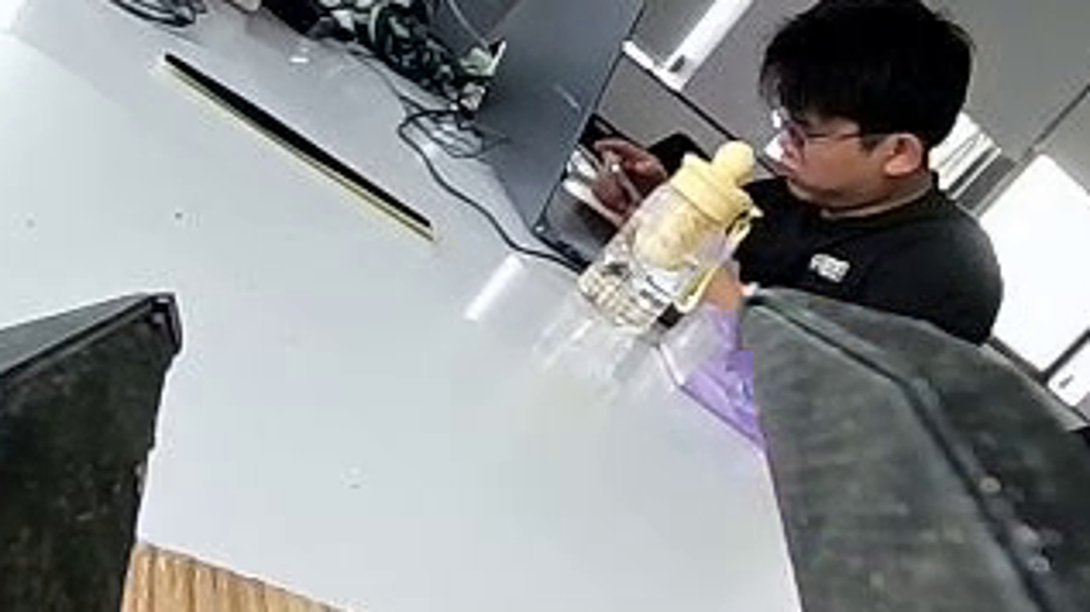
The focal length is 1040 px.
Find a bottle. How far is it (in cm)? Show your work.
Pixel: (682, 235)
Edge pixels: (640, 203), (716, 263)
Span in the image = √((716 - 640)² + (263 - 203)²) = 97 px
Physical span ≈ 8.0 cm
Depth = focal length × physical span / span in the image = 1040 × 8.0 / 97 = 85.8 cm
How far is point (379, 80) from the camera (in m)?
1.110
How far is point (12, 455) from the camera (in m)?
0.069
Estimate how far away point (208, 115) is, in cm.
63.5
